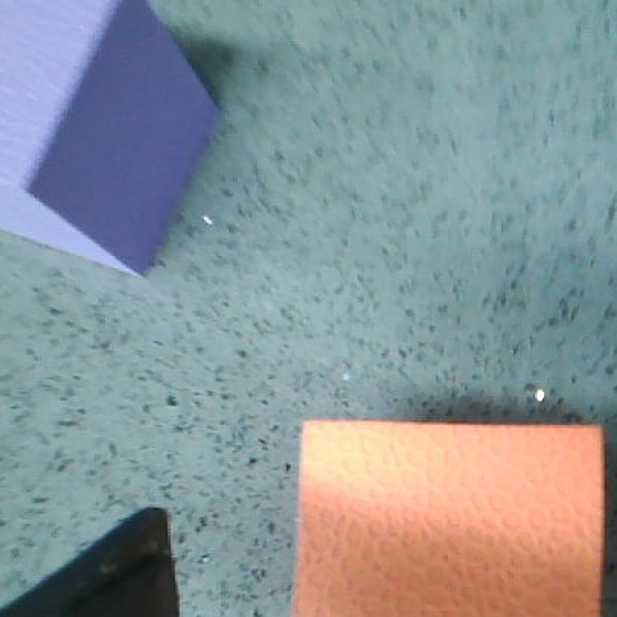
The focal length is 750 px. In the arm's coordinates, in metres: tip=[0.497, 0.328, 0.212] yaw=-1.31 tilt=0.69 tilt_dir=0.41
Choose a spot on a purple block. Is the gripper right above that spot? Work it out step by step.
Purple block: at (76, 115)
Going straight down, the gripper lands at: (454, 561)
Gap right in the image: about -0.087 m
Gap up in the image: about 0.105 m
Image right, in the arm's axes = (cos(yaw), sin(yaw)) = (cos(-1.31), sin(-1.31)) = (0.258, -0.966)
Image up, in the arm's axes = (-sin(yaw), cos(yaw)) = (0.966, 0.258)
Move = gap right * image right + gap up * image up = -0.087 * (0.258, -0.966) + 0.105 * (0.966, 0.258) = (0.079, 0.111) m
Target = tip + move = (0.497, 0.328) + (0.079, 0.111) = (0.576, 0.439) m
Distance to move = sqrt(0.079^2 + 0.111^2) = 0.136 m
Lined up (within 0.02 m)? 0.136 >= 0.02, so no
